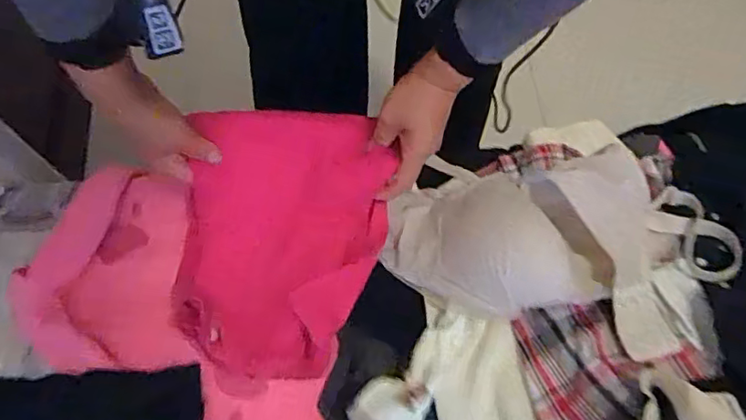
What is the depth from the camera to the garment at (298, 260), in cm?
55.7
